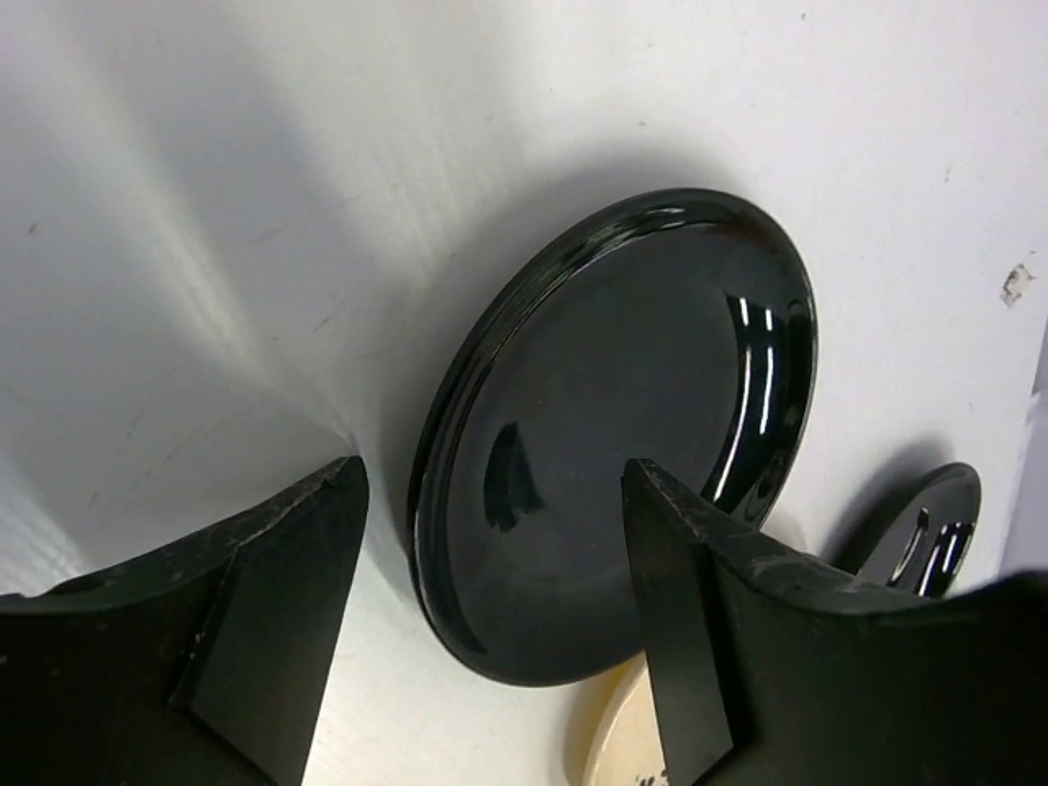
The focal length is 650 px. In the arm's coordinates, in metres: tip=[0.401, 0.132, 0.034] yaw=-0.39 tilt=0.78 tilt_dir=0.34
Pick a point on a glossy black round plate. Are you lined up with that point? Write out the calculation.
Glossy black round plate: pixel (652, 336)
Spot straight below the gripper: (473, 460)
Gap right in the picture ~ 0.058 m
Gap up in the picture ~ 0.021 m
Picture right, in the arm's axes = (cos(yaw), sin(yaw)) = (cos(-0.39), sin(-0.39)) = (0.925, -0.380)
Picture up, in the arm's axes = (-sin(yaw), cos(yaw)) = (0.380, 0.925)
Move = gap right * picture right + gap up * picture up = 0.058 * (0.925, -0.380) + 0.021 * (0.380, 0.925) = (0.062, -0.003) m
Target = tip + move = (0.401, 0.132) + (0.062, -0.003) = (0.463, 0.129) m
Distance to move = sqrt(0.062**2 + (-0.003)**2) = 0.062 m
Lined up (within 0.02 m)? 0.062 >= 0.02, so no
